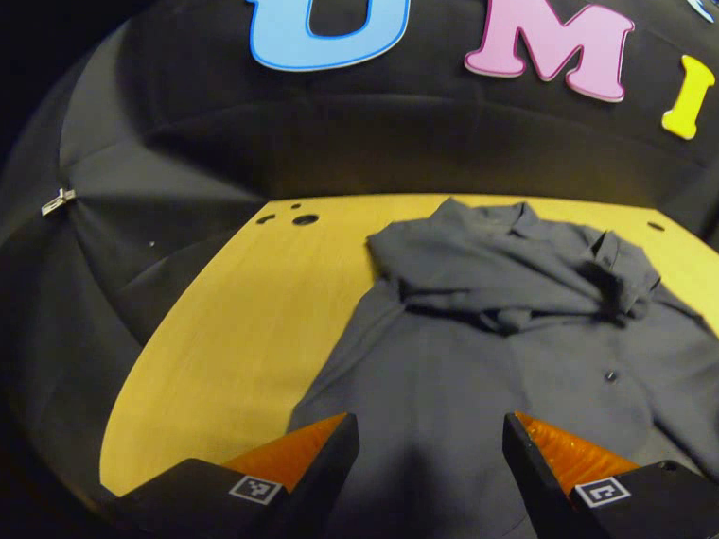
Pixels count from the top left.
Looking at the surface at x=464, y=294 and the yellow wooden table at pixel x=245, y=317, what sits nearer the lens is the surface at x=464, y=294.
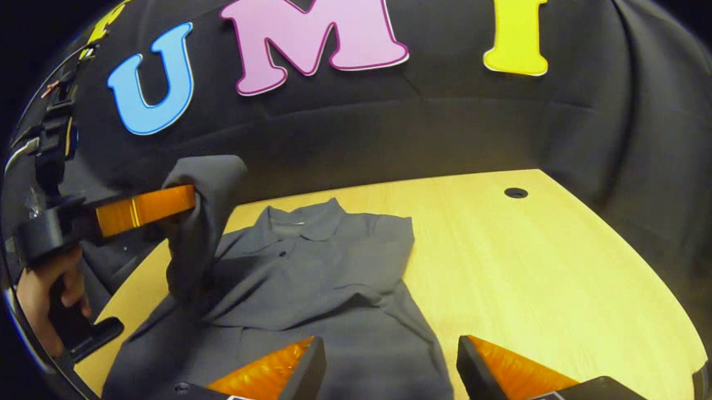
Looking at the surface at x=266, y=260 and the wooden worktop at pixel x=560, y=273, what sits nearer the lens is the wooden worktop at pixel x=560, y=273.
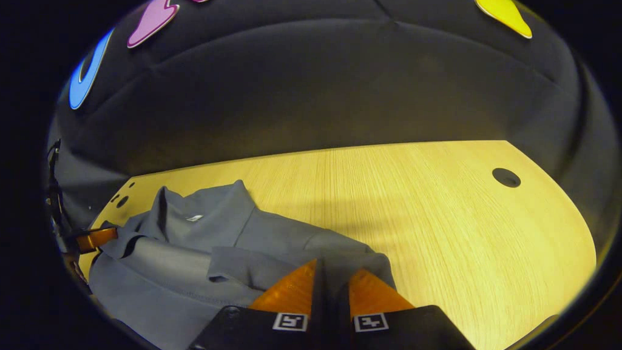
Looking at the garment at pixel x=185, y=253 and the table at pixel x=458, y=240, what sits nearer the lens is the table.
